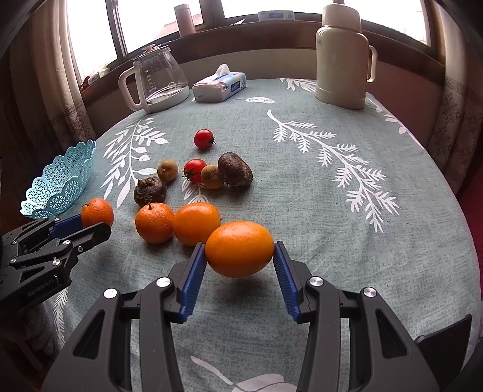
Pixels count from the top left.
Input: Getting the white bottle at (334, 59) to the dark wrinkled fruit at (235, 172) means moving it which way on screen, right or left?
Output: left
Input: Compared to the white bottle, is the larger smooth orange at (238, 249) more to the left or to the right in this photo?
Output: left
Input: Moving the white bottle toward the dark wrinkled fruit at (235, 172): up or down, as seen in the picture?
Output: down
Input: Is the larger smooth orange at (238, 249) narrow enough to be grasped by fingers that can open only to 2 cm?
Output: no
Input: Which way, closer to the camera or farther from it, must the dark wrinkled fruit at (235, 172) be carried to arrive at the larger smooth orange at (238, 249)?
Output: closer
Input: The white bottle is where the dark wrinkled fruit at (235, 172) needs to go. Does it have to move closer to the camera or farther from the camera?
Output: farther
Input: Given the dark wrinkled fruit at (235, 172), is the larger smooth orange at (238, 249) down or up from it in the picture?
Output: down
